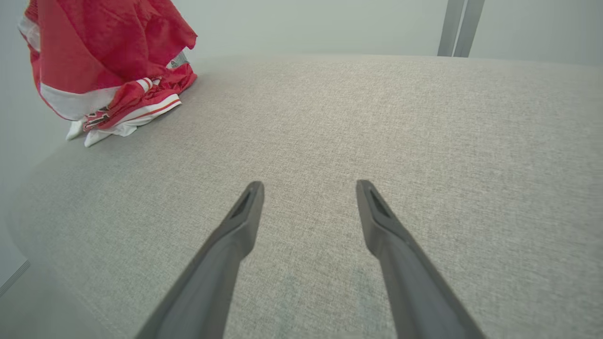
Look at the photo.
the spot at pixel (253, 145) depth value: 258 millimetres
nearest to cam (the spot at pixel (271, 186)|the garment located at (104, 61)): The spot at pixel (271, 186)
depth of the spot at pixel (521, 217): 153 millimetres
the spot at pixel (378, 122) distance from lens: 245 millimetres
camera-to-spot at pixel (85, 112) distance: 280 millimetres
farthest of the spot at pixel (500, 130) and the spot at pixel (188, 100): The spot at pixel (188, 100)
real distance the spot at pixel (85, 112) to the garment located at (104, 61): 69 millimetres
